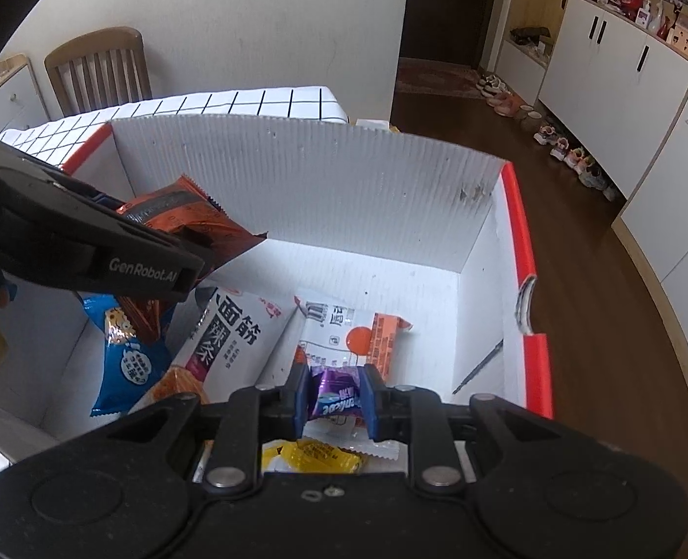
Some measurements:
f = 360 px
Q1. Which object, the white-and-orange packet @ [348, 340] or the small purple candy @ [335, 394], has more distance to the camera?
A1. The white-and-orange packet

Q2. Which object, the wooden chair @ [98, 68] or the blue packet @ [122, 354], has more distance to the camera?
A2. The wooden chair

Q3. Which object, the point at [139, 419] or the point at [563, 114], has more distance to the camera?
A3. The point at [563, 114]

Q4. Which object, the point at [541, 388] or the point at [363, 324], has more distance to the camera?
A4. The point at [363, 324]

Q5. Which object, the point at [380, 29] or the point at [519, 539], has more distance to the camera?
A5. The point at [380, 29]

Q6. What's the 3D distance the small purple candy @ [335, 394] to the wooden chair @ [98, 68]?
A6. 1.276 metres

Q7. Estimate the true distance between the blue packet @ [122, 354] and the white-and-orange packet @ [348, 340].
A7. 0.126 metres

